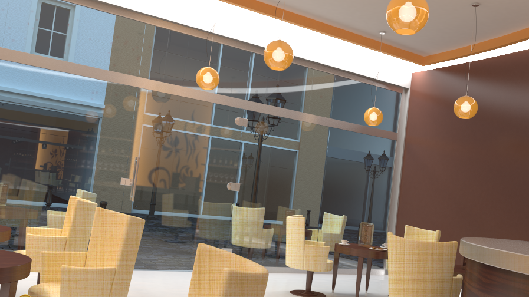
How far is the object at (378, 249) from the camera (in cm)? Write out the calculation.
Endpoints: (367, 248), (387, 249)
Actual size: about 27.0 cm
Size in the image = sqrt((387 - 367)^2 + (249 - 248)^2) = 20 px
Focal length: about 520 px
Distance = focal length * actual size / size in the image = 520 * 27.0 / 20 = 702.0 cm
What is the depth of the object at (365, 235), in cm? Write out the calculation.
Endpoints: (367, 222), (364, 244)
Actual size: about 30.6 cm
Size in the image = sqrt((367 - 364)^2 + (244 - 222)^2) = 22 px
Distance = focal length * actual size / size in the image = 520 * 30.6 / 22 = 723.3 cm
